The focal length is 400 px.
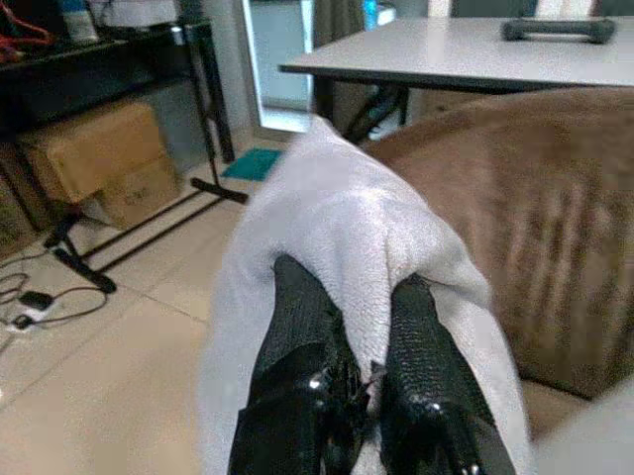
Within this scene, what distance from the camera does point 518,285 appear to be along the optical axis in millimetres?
485

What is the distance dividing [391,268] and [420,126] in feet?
1.576

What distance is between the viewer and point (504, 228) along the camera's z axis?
0.476 meters

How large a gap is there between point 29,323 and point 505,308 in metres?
1.263

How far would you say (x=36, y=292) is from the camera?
3.916 feet

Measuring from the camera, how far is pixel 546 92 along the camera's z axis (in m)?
0.504

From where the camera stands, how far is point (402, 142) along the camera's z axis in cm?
49.5

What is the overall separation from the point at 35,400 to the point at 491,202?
1.140 m

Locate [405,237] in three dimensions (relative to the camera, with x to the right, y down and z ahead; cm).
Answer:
(1.6, 0.0, 7.4)

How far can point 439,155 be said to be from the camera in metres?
0.480

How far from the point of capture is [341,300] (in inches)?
2.60

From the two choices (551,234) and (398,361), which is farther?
(551,234)

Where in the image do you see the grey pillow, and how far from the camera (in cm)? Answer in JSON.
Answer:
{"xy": [347, 227], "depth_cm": 7.5}

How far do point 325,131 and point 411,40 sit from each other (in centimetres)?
81.1

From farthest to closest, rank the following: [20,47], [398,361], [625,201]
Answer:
[20,47] > [625,201] > [398,361]

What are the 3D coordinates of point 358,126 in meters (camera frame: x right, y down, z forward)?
(0.087, -0.250, 0.900)

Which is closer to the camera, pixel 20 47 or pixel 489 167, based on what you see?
pixel 489 167

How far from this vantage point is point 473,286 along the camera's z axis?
0.117 metres
